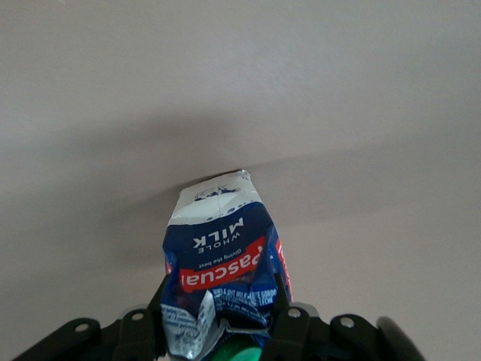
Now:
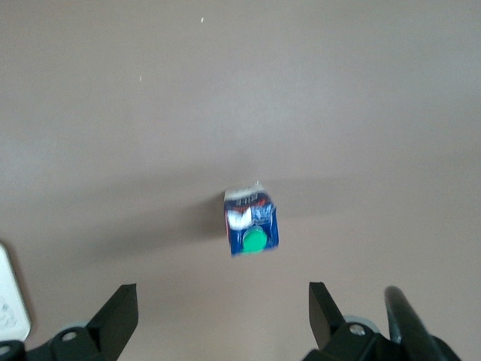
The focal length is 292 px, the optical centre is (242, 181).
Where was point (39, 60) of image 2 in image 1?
out of view
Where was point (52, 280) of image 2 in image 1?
out of view
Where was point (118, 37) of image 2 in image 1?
out of view
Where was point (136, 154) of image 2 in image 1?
[68, 151]
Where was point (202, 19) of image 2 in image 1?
out of view
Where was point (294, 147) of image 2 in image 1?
[357, 127]
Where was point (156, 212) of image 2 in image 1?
[117, 249]
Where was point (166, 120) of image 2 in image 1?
[118, 85]
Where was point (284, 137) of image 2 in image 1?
[340, 110]
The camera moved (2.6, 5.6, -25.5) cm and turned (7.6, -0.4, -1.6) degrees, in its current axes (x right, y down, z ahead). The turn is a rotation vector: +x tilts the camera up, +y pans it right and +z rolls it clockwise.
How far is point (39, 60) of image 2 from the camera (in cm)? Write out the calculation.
In image 1: out of view, so can't triangulate
Depth ≈ 51.8 cm
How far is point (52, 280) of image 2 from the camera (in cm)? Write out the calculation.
In image 1: out of view, so can't triangulate
Depth ≈ 57.7 cm
